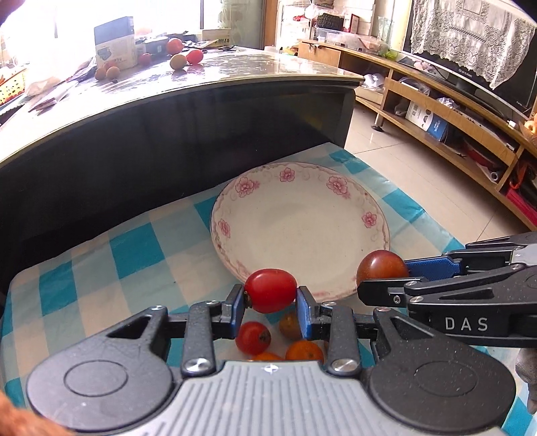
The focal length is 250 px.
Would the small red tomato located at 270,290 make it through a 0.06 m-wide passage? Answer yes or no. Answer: Yes.
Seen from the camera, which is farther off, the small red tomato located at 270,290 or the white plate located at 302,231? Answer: It's the white plate.
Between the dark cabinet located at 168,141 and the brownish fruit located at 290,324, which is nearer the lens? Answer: The brownish fruit, it seems.
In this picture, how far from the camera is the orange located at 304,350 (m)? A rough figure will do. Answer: Depth: 0.17 m.
